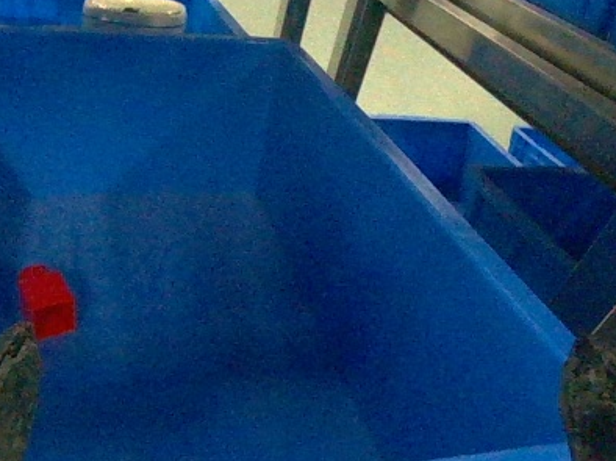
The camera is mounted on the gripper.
**Question:** Depth reading at the small red block (cm)?
**Answer:** 46.0 cm

**Question:** Right or left: which way to slide the gripper toward the small red block?
**Answer:** Left

